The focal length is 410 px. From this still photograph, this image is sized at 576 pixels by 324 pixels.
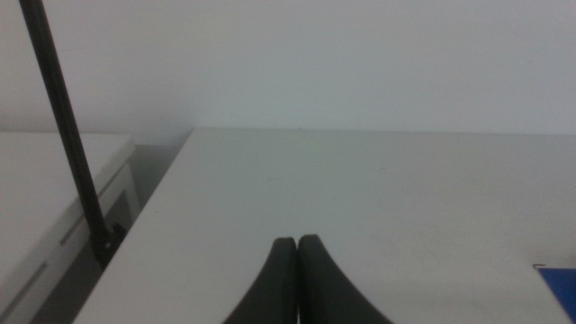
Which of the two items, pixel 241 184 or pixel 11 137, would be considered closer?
pixel 241 184

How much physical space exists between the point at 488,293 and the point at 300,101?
0.378 m

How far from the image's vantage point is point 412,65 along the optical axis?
23.41 inches

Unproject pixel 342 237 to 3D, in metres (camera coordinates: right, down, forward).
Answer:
(0.057, 0.078, 0.424)

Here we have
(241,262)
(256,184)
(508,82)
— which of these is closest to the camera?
(241,262)

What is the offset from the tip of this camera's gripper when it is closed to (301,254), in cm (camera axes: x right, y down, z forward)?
(-0.1, -0.8, -1.6)

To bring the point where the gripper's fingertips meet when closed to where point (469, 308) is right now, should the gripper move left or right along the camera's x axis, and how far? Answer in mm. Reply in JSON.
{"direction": "right", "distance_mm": 148}

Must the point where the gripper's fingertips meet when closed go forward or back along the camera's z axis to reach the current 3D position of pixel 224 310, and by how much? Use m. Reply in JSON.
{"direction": "forward", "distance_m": 0.222}

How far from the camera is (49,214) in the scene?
17.45 inches

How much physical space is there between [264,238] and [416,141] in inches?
12.65

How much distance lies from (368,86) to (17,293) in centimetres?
49.8

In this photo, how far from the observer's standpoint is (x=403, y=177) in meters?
0.533

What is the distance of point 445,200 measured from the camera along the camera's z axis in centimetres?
48.6

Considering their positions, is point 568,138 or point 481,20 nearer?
point 481,20

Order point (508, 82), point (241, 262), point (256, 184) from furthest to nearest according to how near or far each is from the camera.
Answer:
point (508, 82), point (256, 184), point (241, 262)

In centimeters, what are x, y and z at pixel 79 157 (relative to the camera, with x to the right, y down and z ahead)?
(-21.8, -0.5, 43.0)

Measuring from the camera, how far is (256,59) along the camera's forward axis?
604mm

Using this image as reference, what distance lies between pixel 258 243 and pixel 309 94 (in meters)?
0.287

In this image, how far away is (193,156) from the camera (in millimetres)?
591

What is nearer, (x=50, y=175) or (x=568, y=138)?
(x=50, y=175)

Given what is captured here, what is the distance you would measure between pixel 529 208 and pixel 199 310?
38.4cm

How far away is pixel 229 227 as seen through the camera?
440 millimetres

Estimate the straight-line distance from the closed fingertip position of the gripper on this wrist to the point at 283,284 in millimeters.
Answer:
31

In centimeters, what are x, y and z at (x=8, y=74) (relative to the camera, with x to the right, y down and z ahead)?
(-43.8, -13.8, 64.0)

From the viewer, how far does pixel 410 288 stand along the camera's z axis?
14.32 inches

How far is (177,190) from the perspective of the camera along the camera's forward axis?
1.666ft

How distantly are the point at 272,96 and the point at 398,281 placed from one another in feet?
1.167
